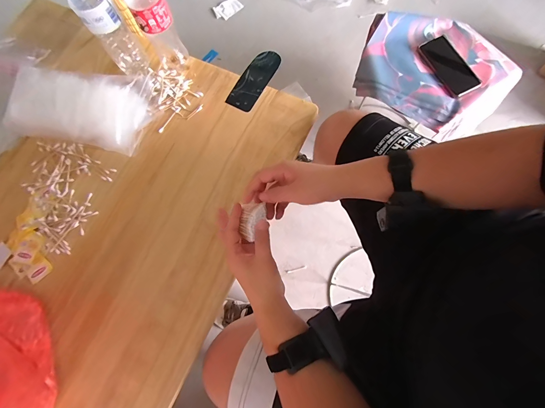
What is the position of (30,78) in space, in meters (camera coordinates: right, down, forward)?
(-0.471, -0.244, 0.523)

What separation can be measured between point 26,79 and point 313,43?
40.51 inches

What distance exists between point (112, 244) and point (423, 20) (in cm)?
87.5

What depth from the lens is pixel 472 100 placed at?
24.98 inches

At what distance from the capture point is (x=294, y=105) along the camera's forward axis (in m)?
0.558

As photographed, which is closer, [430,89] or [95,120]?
[95,120]

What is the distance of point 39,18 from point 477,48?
1.051 metres

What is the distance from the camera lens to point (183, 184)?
53.0 centimetres

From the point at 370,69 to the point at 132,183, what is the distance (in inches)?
23.94

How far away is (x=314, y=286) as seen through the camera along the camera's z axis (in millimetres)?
974

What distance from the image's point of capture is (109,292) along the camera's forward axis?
0.480 m

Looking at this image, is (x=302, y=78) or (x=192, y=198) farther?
(x=302, y=78)

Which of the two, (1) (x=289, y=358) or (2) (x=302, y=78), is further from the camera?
(2) (x=302, y=78)

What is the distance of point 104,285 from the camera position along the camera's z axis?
48.5 centimetres

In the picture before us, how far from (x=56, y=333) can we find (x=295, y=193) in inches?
18.94

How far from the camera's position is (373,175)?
34.9cm

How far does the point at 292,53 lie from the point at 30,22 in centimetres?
88.1

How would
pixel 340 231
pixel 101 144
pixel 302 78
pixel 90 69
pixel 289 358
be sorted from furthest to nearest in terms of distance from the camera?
pixel 302 78 → pixel 340 231 → pixel 90 69 → pixel 101 144 → pixel 289 358

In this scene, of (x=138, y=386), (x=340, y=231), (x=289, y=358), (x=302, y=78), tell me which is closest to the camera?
(x=289, y=358)

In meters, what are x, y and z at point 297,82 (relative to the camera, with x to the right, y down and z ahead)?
(0.107, -0.517, 1.142)

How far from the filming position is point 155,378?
0.461 meters

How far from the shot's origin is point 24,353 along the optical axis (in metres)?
0.431

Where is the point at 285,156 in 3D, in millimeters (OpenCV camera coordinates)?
(26, -95, 540)
